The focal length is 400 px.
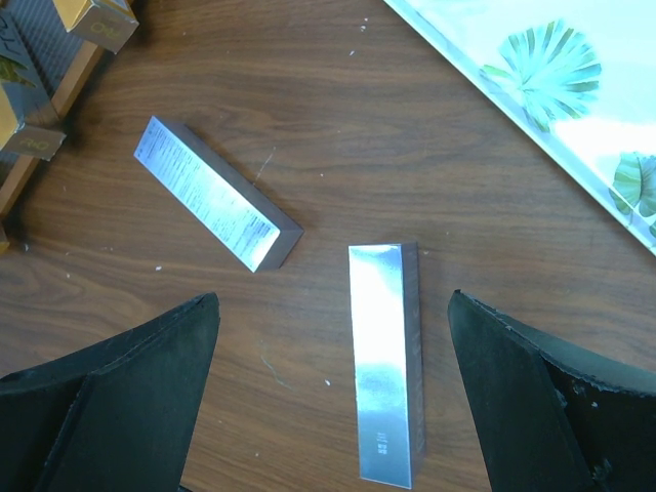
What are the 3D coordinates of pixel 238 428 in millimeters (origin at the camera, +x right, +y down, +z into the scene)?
(-95, 171, 388)

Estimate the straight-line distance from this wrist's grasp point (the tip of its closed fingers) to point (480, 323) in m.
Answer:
0.054

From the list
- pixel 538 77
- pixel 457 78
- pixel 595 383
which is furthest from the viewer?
pixel 457 78

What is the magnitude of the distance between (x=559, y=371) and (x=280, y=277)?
0.966ft

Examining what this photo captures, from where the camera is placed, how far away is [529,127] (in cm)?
25.1

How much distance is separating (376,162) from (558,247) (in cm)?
14.2

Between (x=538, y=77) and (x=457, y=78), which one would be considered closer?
(x=538, y=77)

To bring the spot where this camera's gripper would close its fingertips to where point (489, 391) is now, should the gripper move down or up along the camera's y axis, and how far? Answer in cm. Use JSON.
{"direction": "down", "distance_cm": 2.1}

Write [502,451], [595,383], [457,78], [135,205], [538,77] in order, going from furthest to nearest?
[135,205] > [457,78] > [538,77] > [502,451] > [595,383]

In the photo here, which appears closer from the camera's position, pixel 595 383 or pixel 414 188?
pixel 595 383

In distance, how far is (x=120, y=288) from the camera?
44.3cm

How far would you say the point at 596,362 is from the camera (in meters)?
0.082

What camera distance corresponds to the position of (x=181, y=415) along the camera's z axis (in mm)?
115

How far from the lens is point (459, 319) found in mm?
139

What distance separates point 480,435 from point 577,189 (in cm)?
20.4

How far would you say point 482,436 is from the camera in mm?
118

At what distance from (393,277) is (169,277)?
25.3 cm

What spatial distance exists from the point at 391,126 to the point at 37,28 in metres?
0.436

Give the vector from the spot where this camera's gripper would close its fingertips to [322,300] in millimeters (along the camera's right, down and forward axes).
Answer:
(-10, 23, 192)

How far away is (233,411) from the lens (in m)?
0.389

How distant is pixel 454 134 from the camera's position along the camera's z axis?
28.8 centimetres

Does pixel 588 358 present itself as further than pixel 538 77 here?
No

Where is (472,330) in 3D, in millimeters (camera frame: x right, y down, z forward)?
(42, 24, 125)

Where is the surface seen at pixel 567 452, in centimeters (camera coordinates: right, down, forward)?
(4.3, 3.7, 7.4)

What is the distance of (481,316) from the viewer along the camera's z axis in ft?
0.388

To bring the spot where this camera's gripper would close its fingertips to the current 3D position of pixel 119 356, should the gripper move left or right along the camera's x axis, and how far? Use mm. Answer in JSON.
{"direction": "left", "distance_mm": 46}

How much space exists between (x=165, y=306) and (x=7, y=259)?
0.944 ft
